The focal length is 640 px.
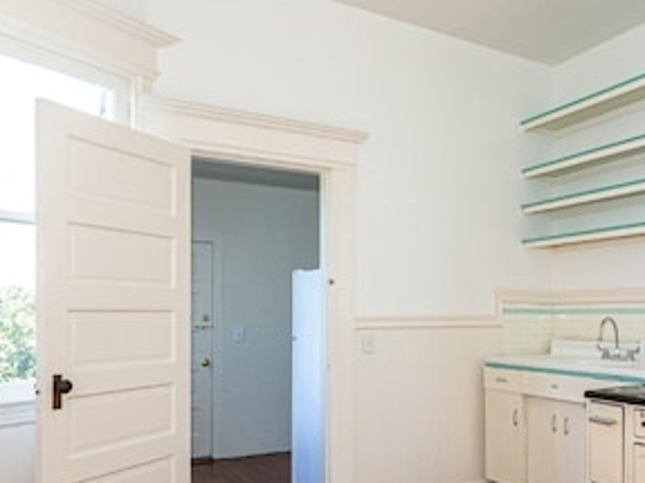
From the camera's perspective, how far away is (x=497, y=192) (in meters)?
4.45

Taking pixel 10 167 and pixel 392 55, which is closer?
pixel 10 167

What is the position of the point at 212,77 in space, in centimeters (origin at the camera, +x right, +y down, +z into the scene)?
(-54, -86, 383)

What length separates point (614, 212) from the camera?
403cm

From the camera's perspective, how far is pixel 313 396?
4156 mm

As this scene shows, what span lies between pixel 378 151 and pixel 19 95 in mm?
1866

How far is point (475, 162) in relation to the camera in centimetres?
441

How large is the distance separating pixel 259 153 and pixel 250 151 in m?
0.05

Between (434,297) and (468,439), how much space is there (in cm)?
100

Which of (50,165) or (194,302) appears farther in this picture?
(194,302)

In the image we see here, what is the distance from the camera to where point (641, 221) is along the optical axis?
12.3 feet

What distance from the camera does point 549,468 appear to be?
3501mm

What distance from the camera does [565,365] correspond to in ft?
11.7

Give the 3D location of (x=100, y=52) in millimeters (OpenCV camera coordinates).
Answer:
(-975, -853, 3460)

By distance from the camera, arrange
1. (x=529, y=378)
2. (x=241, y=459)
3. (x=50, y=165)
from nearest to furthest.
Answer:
(x=50, y=165) → (x=529, y=378) → (x=241, y=459)

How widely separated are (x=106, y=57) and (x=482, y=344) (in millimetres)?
2701

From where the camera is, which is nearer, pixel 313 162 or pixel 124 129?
pixel 124 129

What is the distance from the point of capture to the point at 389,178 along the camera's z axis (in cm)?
416

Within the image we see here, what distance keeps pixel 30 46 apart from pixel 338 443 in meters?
2.49

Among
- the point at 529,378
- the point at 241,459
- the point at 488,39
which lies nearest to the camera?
the point at 529,378

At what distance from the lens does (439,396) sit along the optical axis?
4.09 m

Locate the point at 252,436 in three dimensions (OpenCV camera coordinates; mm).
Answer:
(-589, 1796, 5916)

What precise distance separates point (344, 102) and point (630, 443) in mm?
2665
